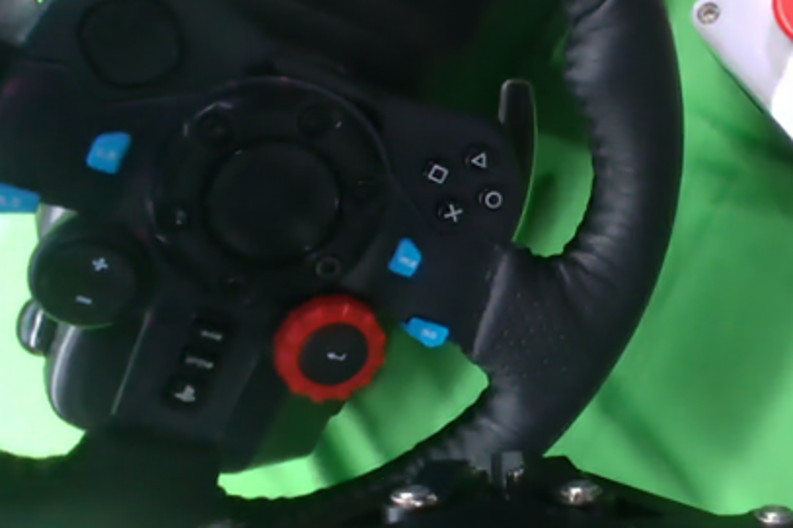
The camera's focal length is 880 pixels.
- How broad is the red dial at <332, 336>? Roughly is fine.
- approximately 3 centimetres
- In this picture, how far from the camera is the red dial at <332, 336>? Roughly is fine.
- approximately 28 centimetres
